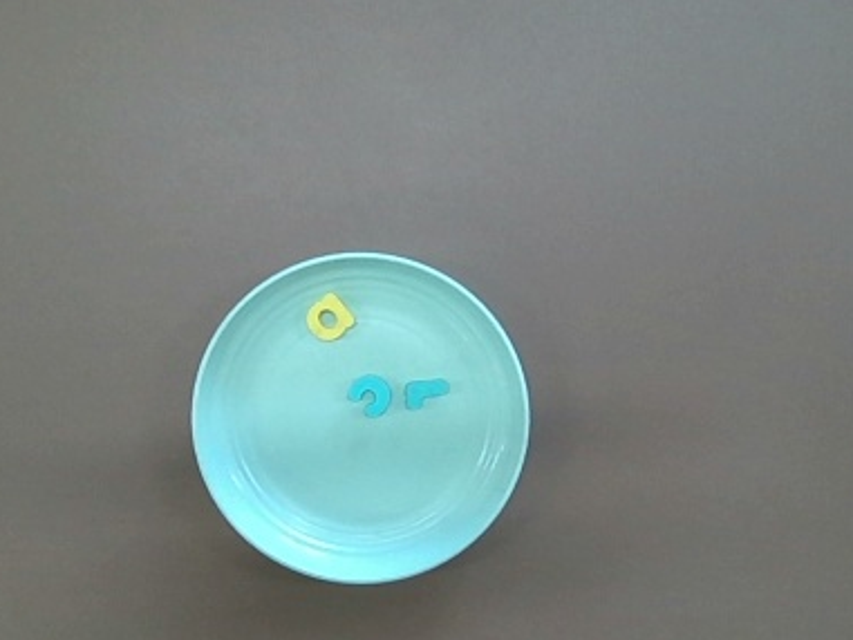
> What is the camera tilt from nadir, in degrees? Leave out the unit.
5
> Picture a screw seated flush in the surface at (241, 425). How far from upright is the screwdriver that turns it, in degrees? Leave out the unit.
26
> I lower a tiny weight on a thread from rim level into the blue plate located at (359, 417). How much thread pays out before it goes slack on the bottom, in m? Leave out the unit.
0.02
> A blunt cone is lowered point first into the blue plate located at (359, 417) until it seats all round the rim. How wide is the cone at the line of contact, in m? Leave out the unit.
0.18
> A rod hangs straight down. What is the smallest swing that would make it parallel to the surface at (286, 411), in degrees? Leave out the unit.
89
